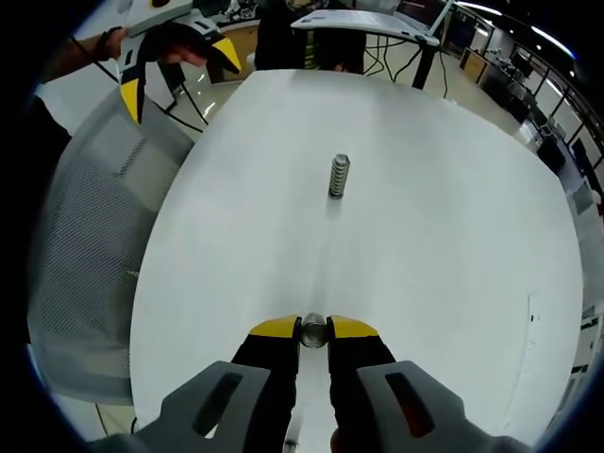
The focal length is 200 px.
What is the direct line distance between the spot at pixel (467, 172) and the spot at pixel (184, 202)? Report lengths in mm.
414 millimetres

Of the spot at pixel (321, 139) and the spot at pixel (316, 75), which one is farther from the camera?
the spot at pixel (316, 75)

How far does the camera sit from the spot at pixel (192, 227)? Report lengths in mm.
203 millimetres

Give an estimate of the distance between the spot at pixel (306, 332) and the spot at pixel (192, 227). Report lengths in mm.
175 millimetres

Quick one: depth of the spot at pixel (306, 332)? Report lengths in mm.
110 millimetres

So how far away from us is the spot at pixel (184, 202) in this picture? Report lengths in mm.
216 millimetres

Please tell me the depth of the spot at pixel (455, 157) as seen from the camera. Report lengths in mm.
245 millimetres

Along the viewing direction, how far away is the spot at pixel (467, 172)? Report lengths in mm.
234 millimetres

